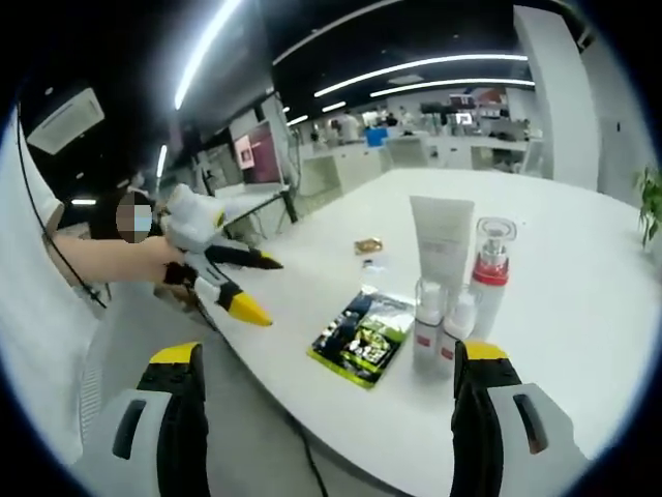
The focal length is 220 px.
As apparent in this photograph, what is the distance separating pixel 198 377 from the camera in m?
0.074

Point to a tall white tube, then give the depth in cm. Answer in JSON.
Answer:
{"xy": [442, 240], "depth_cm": 18.1}

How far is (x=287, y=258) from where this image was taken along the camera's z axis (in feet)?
1.843

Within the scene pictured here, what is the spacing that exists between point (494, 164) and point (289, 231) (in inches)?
124.54

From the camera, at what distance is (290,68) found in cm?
317.5

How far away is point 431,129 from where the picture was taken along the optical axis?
4.158 metres

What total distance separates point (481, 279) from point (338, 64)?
193.66 inches

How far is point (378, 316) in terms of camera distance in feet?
1.035

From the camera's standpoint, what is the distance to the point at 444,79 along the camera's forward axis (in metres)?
3.231

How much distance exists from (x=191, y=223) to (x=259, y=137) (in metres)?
0.580

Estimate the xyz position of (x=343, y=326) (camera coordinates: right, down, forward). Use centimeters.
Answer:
(2.5, 11.6, 31.6)

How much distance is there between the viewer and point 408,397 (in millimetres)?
194

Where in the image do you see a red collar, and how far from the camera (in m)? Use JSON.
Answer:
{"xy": [490, 278], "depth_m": 0.150}

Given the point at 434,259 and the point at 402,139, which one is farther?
the point at 402,139

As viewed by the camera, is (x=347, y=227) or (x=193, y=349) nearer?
(x=193, y=349)

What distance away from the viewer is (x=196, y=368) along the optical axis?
0.252ft

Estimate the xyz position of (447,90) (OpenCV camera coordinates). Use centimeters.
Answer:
(267.8, -354.8, 338.5)

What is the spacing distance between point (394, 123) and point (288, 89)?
268.2cm

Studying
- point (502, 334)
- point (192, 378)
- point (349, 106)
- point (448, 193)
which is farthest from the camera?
point (349, 106)

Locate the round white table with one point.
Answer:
[579,269]
